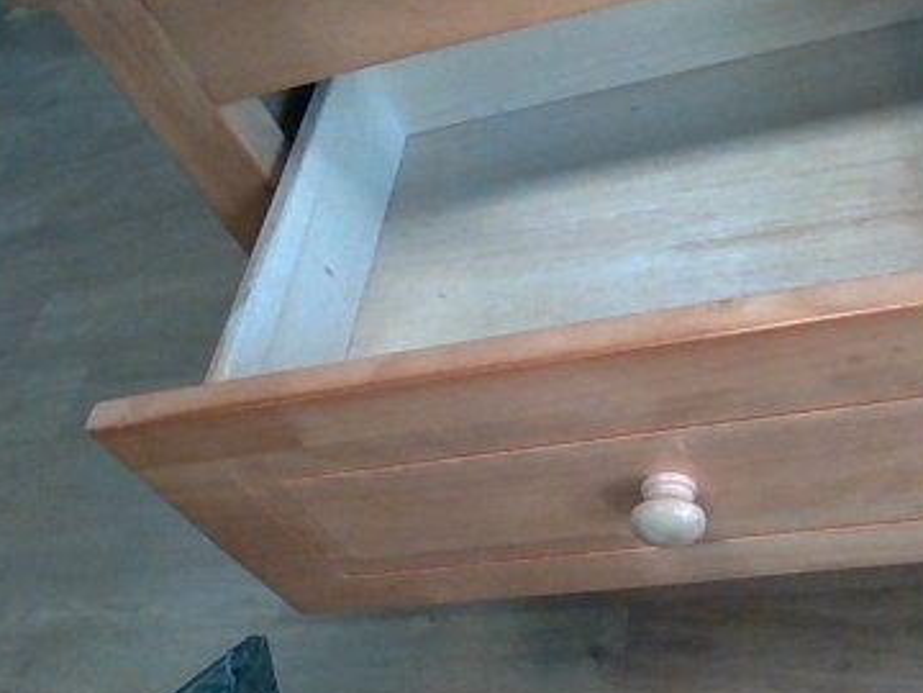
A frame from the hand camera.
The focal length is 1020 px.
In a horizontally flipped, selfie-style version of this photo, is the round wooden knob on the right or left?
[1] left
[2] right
[1]
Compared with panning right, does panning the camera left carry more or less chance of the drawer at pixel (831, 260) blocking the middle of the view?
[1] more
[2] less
[2]
